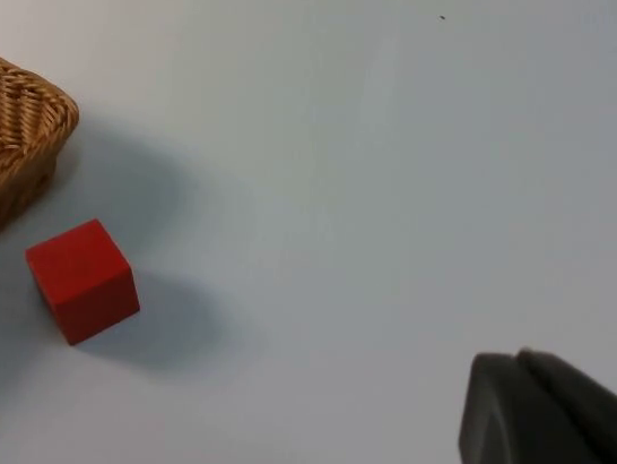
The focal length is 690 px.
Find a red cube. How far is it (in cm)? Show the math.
Position in the image: (83, 274)
Edge pixels: (63, 234), (109, 326)
Size in the image = sqrt((109 - 63)**2 + (326 - 234)**2) = 103 px
True size ~ 6.6 cm
Distance = focal length * true size / size in the image = 690 * 6.6 / 103 = 44.2 cm
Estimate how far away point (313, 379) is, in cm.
42.4
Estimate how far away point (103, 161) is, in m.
0.551
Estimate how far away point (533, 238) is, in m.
0.494
